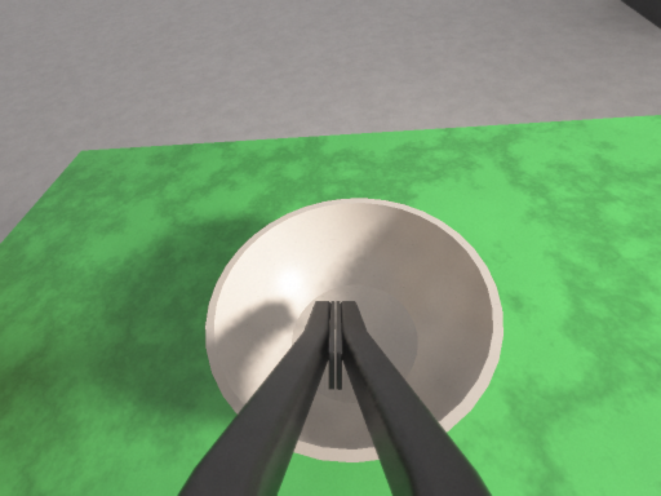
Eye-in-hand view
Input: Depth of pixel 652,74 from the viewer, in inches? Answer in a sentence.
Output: Looking through the camera, pixel 652,74 is about 55.6 in away.
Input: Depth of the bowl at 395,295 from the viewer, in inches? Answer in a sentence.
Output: Looking through the camera, the bowl at 395,295 is about 6.3 in away.
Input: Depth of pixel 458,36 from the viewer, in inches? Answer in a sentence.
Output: Looking through the camera, pixel 458,36 is about 72.7 in away.
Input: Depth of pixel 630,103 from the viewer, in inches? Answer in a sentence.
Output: Looking through the camera, pixel 630,103 is about 51.2 in away.
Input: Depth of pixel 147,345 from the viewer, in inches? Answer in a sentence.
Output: Looking through the camera, pixel 147,345 is about 6.4 in away.
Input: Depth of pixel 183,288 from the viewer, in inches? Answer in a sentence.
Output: Looking through the camera, pixel 183,288 is about 7.1 in away.
